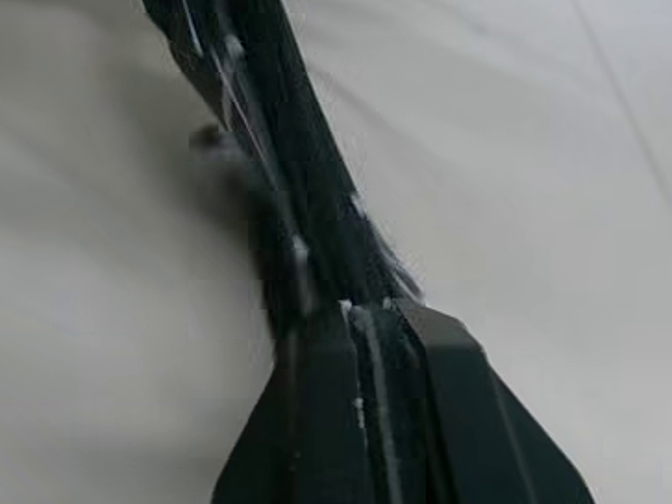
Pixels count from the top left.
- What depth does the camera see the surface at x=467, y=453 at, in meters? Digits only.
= 0.064
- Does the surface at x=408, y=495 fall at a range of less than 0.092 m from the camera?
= yes
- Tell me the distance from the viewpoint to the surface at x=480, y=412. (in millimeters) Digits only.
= 68
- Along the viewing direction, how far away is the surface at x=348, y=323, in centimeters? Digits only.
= 7.9
